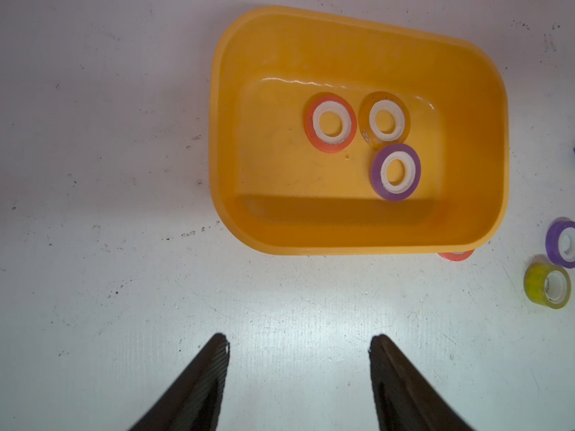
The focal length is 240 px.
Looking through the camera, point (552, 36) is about 28.7 cm away.
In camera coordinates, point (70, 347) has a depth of 20.6 cm.
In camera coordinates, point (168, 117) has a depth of 21.8 cm.
